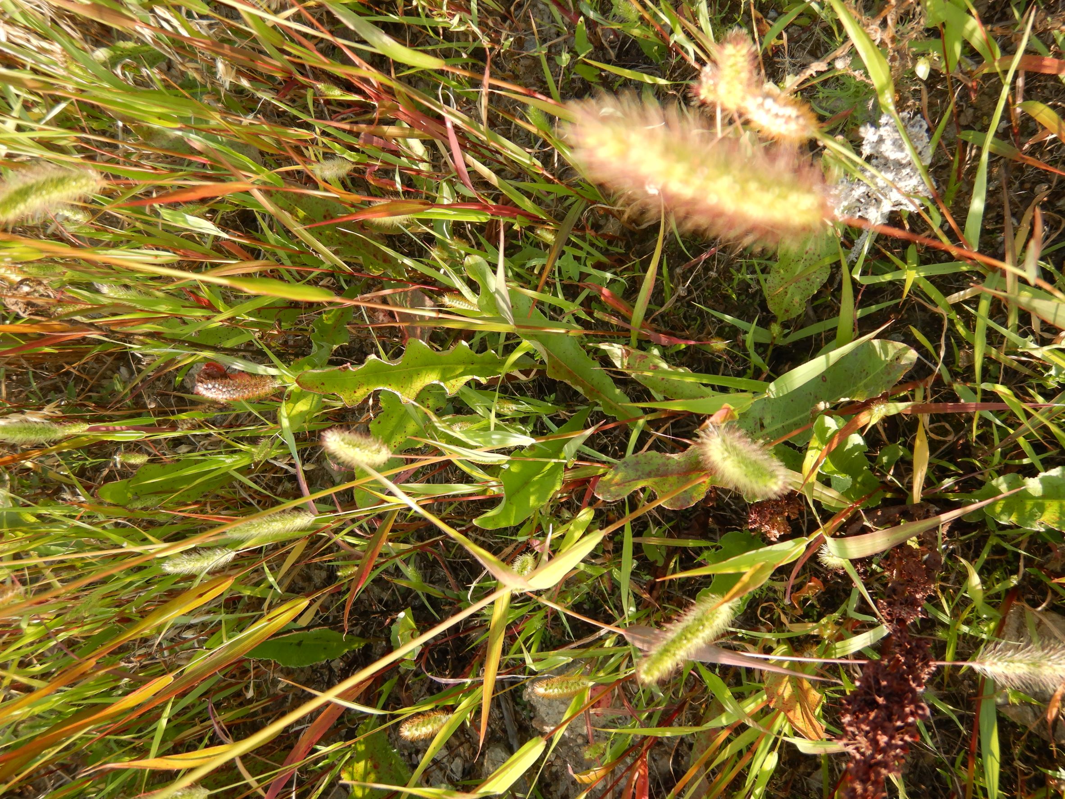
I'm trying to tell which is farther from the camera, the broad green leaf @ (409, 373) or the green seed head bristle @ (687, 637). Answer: broad green leaf
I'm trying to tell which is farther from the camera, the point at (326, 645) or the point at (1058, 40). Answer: point at (326, 645)
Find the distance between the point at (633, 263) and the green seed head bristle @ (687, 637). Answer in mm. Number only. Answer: 170
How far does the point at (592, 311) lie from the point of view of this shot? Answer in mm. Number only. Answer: 319
